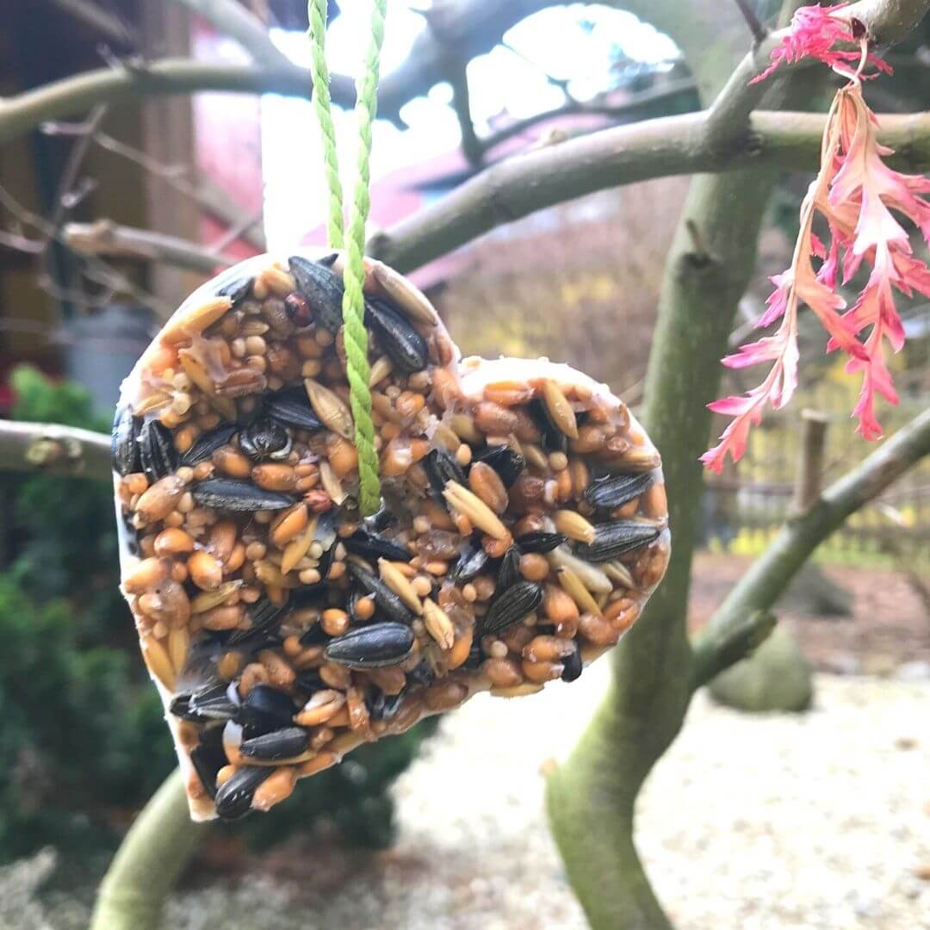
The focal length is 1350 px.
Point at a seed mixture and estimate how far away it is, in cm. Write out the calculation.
Location: (331, 577)
Edges: (122, 548), (661, 492)
Size in pixels = √((661 - 122)² + (548 - 492)²) = 542 px
True size ≈ 6.4 cm
Distance from the camera = focal length · true size / size in pixels = 1350 · 6.4 / 542 = 15.9 cm
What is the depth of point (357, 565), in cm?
16.1
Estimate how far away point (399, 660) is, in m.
0.157
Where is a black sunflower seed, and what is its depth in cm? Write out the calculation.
Location: (239, 496)
Edges: (193, 491), (294, 502)
Size in pixels = √((294 - 193)² + (502 - 491)²) = 102 px
True size ≈ 1.2 cm
Distance from the camera = focal length · true size / size in pixels = 1350 · 1.2 / 102 = 15.9 cm
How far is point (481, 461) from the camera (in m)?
0.162
